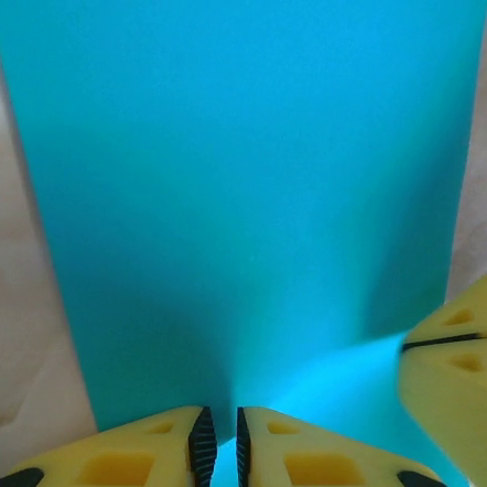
In the wrist cam, what up/down offset separates the end effector's pointing axis from the thin turquoise-blue paper sheet at x=246, y=165? Give it in mm. Answer: Up: 54 mm.
How much reach is still needed along the approach axis to get level with the thin turquoise-blue paper sheet at x=246, y=165? Give it in mm. Answer: 11 mm.
how much do we shift the wrist sideways to center the fingers on the thin turquoise-blue paper sheet at x=246, y=165
Give it in mm. Answer: Right: 5 mm.
